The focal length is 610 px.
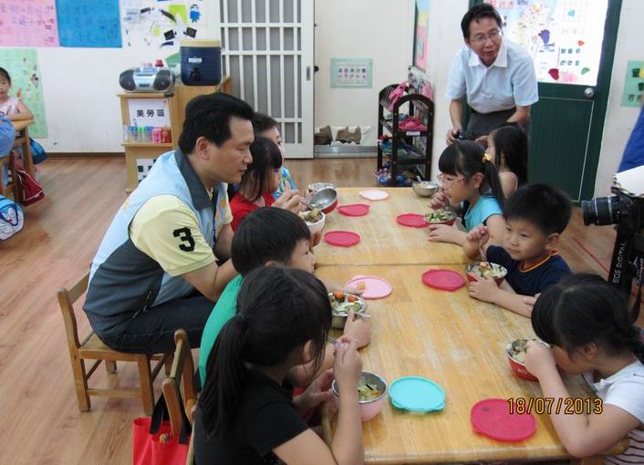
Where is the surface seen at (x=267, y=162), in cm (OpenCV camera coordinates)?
(-21, -27, 237)

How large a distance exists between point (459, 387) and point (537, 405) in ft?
0.56

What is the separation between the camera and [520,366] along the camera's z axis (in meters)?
1.42

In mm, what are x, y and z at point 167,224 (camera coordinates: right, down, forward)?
(-456, -23, 1808)

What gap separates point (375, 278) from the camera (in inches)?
77.3

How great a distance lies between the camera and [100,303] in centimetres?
199

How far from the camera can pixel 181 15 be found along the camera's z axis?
5969 millimetres

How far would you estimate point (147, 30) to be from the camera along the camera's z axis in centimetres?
599

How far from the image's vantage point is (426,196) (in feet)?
9.37

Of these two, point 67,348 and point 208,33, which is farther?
point 208,33

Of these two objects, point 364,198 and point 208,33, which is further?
point 208,33

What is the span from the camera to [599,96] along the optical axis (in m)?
4.39

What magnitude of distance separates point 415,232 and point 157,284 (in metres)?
1.00

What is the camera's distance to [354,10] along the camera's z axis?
6.18 metres

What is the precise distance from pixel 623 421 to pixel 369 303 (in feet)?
2.46

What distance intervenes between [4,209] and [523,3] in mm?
3902

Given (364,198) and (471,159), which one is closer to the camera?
(471,159)

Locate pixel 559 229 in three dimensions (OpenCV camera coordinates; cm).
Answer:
(76, -1, 196)

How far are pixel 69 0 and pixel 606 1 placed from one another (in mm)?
4658

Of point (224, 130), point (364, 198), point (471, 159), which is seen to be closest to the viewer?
point (224, 130)

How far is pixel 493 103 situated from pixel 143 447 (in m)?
2.73

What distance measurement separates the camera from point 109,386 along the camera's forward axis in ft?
8.50

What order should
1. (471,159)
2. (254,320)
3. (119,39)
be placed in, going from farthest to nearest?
(119,39)
(471,159)
(254,320)
